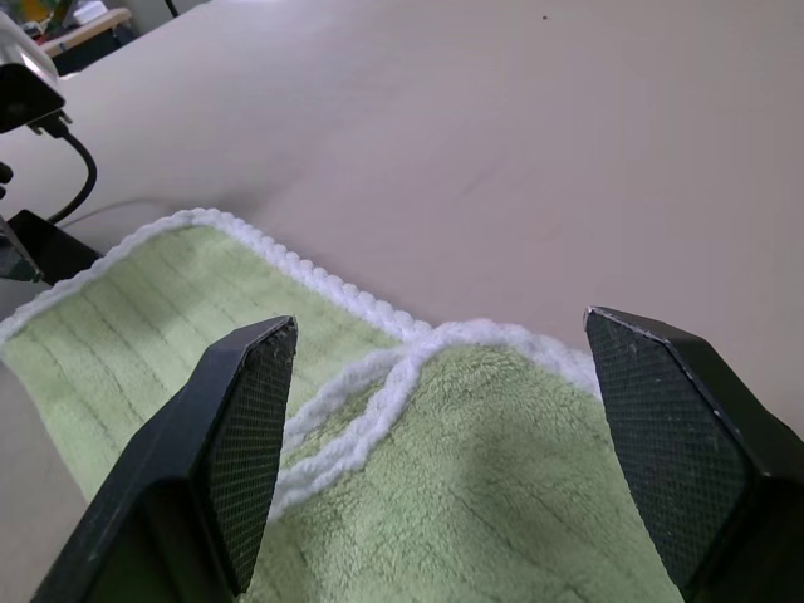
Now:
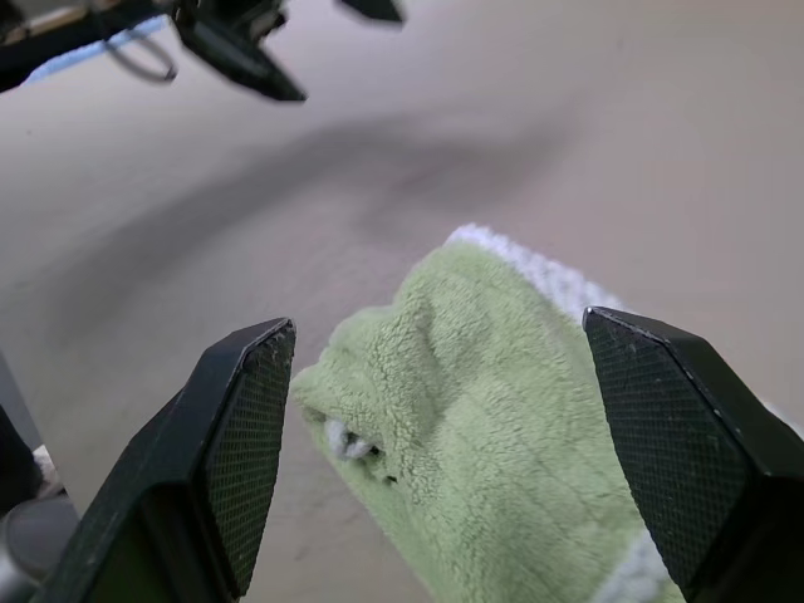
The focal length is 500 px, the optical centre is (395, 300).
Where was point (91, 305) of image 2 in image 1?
out of view
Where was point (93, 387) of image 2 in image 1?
out of view
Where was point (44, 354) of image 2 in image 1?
out of view
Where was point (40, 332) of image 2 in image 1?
out of view
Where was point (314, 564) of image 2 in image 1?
out of view
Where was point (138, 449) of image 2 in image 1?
on the gripper
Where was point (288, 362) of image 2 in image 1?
on the gripper
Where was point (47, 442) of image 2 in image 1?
out of view
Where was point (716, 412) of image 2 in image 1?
on the gripper
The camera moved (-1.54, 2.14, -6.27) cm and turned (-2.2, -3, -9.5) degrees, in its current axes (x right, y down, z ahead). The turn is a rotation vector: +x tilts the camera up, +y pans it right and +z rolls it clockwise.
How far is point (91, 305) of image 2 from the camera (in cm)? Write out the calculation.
In image 1: out of view, so can't triangulate
Estimated depth ≈ 28.3 cm
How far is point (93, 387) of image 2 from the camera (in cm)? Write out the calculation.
In image 1: out of view, so can't triangulate
Estimated depth ≈ 24.1 cm
